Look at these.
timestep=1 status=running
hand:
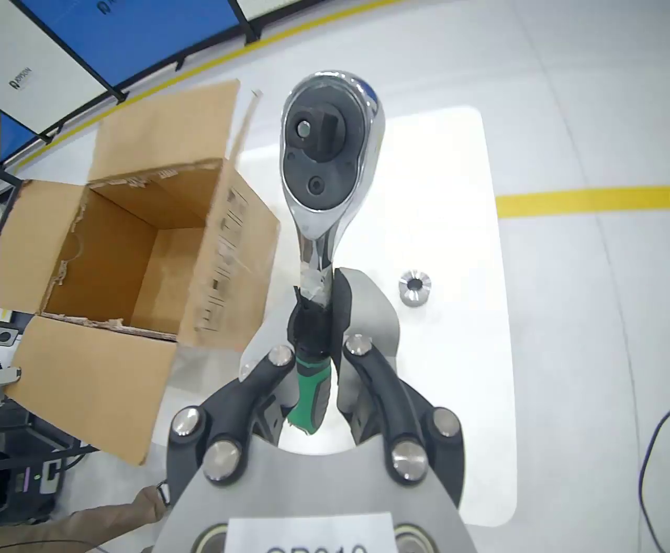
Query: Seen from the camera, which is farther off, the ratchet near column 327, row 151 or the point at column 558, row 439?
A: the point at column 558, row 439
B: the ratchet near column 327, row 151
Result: A
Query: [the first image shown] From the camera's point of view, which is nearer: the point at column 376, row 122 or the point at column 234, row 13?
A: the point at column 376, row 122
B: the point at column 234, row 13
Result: A
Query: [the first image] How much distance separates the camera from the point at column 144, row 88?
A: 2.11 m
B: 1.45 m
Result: A
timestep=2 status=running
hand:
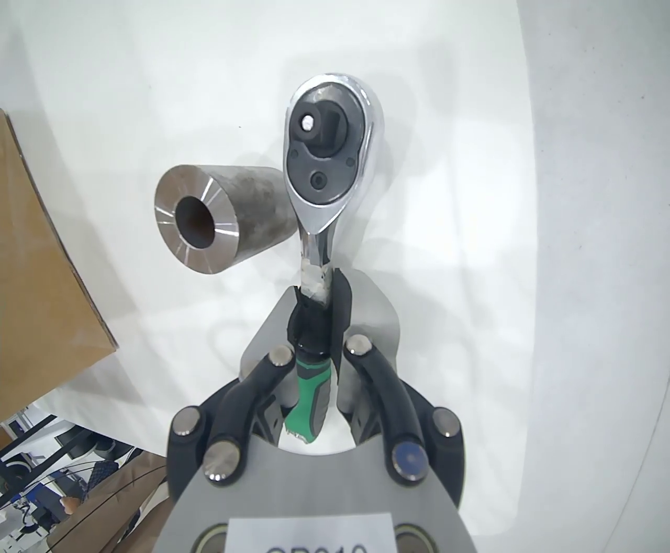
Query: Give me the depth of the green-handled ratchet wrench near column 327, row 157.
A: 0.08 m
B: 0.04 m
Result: A
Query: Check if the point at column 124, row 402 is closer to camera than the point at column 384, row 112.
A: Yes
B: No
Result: B
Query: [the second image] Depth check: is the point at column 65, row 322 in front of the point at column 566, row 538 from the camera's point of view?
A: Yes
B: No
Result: B
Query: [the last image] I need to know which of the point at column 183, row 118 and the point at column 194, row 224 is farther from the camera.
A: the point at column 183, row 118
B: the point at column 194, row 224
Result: A
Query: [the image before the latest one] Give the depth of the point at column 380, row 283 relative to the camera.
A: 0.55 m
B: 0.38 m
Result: B
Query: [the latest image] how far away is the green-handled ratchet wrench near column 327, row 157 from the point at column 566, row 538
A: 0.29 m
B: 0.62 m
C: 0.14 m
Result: A
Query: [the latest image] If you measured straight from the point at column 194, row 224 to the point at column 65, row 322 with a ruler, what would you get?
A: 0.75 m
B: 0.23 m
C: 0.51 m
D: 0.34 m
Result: B
